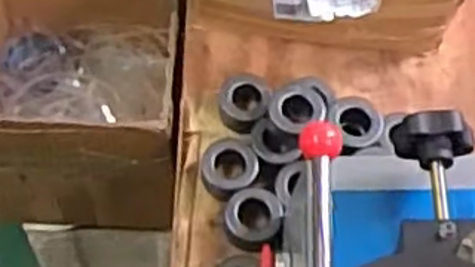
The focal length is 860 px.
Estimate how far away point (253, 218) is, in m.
0.901
